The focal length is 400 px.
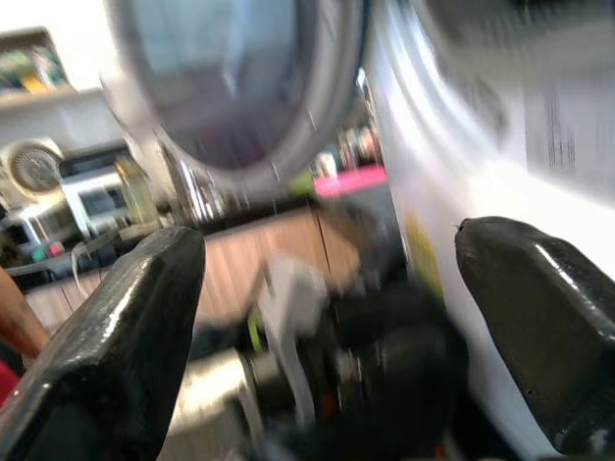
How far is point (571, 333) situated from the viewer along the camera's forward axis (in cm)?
6.4

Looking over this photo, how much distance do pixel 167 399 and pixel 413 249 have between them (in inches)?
14.60

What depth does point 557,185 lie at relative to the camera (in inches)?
8.07

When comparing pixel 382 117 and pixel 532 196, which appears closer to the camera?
pixel 532 196

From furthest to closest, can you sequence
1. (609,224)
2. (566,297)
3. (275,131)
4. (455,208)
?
(275,131) → (455,208) → (609,224) → (566,297)

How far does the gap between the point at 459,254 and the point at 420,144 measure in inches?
9.78

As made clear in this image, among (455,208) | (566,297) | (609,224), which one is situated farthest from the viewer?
(455,208)

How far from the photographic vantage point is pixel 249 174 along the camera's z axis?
0.506 metres

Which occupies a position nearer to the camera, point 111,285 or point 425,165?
point 111,285

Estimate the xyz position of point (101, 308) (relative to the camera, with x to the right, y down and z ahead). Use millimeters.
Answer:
(-33, 12, 63)

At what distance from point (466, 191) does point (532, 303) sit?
0.696ft

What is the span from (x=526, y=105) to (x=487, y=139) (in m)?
0.035

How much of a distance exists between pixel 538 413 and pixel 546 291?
0.025m

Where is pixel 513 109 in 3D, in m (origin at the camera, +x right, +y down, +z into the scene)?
(0.124, -0.073, 0.234)

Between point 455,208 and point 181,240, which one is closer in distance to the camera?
point 181,240

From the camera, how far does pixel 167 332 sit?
71mm

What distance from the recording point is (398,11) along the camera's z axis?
32.3cm

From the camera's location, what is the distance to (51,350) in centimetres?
5.8

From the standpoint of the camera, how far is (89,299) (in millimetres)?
66

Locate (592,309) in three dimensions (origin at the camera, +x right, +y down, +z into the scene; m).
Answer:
(0.045, 0.012, 0.061)

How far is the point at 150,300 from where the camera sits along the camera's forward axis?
2.57 inches

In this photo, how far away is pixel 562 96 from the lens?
0.646 feet

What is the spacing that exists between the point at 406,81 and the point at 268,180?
0.223 m
